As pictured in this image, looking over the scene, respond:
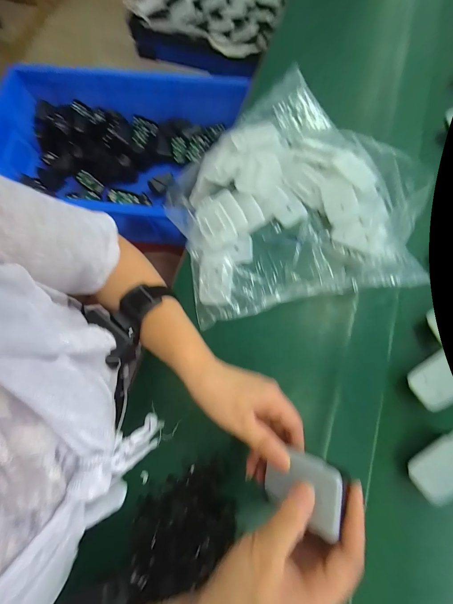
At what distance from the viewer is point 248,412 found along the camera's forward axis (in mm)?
222

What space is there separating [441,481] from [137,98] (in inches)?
34.74

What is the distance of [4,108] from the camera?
2.041 feet

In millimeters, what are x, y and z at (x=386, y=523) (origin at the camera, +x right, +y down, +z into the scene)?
(187, 259, 299)

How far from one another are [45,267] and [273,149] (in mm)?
332

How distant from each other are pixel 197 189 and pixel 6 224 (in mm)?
283

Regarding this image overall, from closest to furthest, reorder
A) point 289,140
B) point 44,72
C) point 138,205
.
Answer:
1. point 289,140
2. point 138,205
3. point 44,72

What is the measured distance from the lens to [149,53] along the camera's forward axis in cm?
73.8

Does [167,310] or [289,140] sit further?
[289,140]

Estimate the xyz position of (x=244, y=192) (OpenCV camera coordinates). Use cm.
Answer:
(2.7, -15.9, 37.3)

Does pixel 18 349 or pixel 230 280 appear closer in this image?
pixel 18 349

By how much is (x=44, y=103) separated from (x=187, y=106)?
1.192 feet

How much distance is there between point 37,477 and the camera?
0.158 m

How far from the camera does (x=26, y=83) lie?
626 mm

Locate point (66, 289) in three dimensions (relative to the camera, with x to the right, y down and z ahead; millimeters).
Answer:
(-151, -12, 241)

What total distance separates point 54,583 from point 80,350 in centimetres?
16.7

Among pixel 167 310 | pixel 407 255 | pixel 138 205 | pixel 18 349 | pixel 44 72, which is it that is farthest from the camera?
pixel 44 72

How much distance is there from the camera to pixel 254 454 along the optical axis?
0.816 feet

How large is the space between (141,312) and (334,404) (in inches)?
10.95

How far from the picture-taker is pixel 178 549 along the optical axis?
266mm

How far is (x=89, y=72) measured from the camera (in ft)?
1.941

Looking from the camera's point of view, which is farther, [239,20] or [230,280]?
[239,20]

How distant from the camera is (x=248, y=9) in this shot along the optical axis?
653 mm
